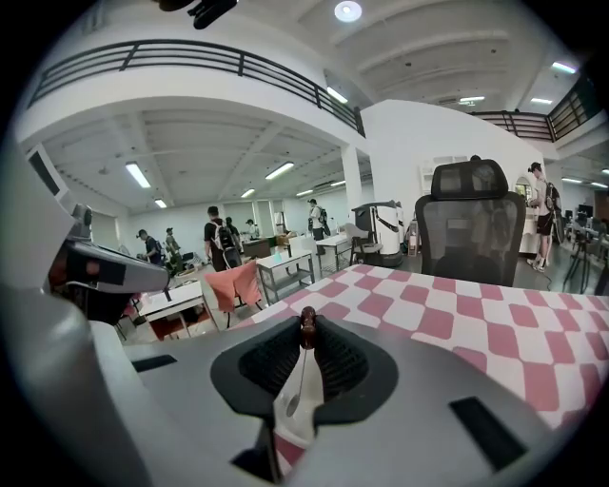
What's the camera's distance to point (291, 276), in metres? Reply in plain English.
From where the picture was taken, point (291, 276) is about 2.23 m away.
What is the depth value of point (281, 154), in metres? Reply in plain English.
From where the picture was taken, point (281, 154) is about 3.19 m away.
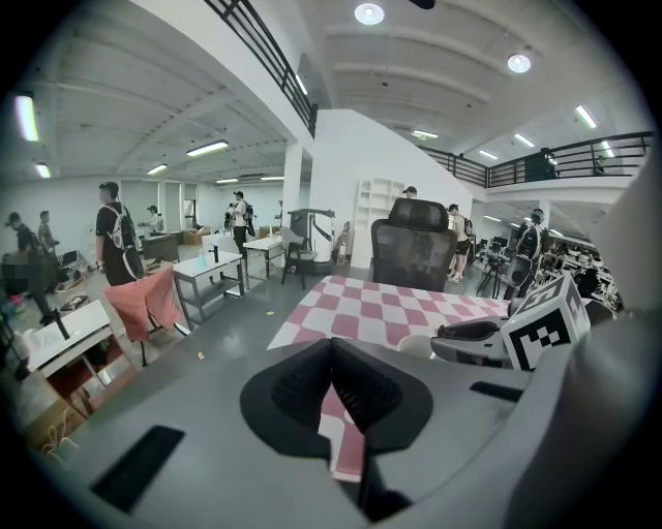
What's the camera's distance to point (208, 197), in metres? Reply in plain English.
From where the picture was taken, point (208, 197) is about 5.43 m away.
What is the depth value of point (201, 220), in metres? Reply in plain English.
From where the picture was taken, point (201, 220) is about 5.47 m away.
